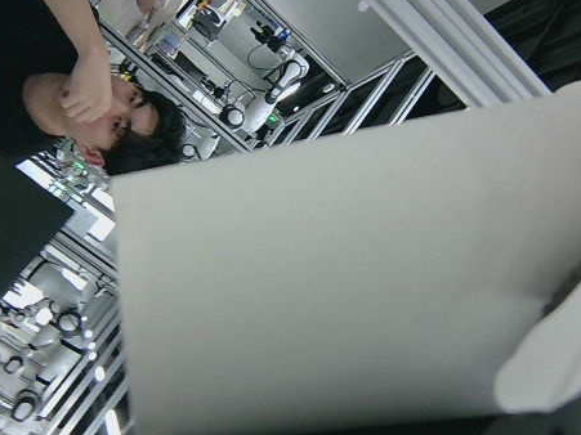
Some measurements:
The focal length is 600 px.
Q: What's the z-distance of the spot at pixel [128, 106] from the camera, in mm? Format: JSON
A: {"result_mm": 1237}
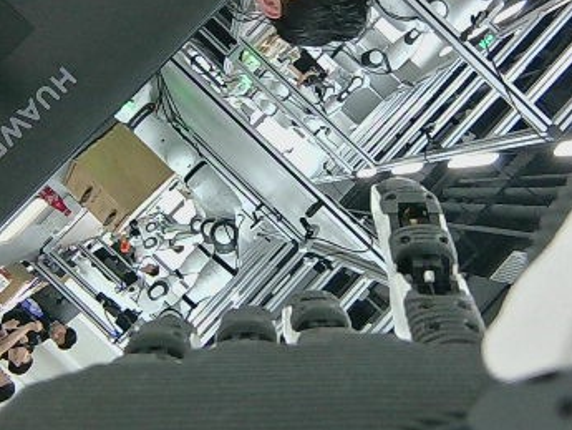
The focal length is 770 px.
Q: What's the z-distance of the spot at pixel [10, 404] from the camera, in mm? Format: JSON
A: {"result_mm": 106}
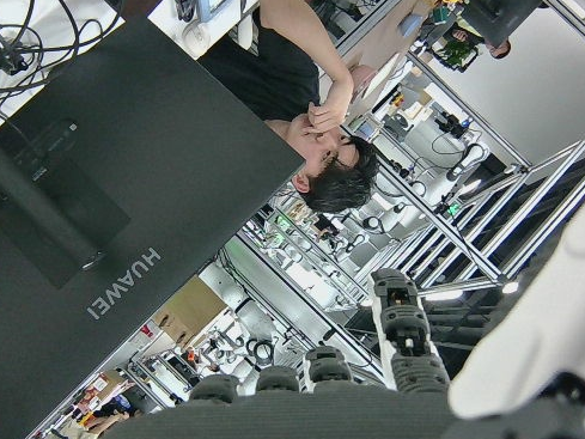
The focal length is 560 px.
Q: What's the z-distance of the spot at pixel [273, 372] from the camera, in mm? Format: JSON
A: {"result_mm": 188}
